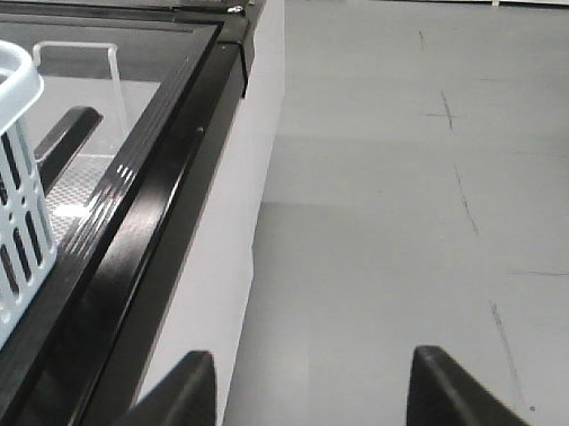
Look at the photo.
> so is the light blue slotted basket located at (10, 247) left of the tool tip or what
yes
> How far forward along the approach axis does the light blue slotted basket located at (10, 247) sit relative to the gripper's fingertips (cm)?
21.9 centimetres along the approach axis.
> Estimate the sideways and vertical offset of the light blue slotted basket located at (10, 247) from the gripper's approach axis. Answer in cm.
It's 18.1 centimetres to the left and 5.4 centimetres down.
